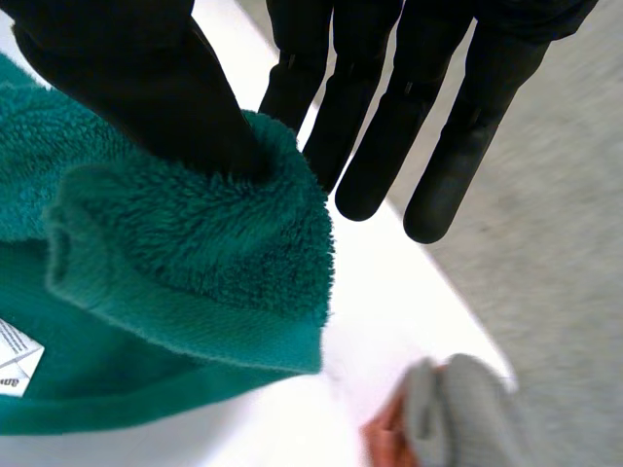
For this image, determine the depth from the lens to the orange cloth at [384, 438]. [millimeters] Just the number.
325
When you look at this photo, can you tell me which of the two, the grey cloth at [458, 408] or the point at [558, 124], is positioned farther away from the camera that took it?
point at [558, 124]
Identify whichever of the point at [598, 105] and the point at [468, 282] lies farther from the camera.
point at [468, 282]
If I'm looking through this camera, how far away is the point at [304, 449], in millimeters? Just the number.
308
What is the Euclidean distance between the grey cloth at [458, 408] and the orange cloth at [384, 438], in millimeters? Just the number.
68
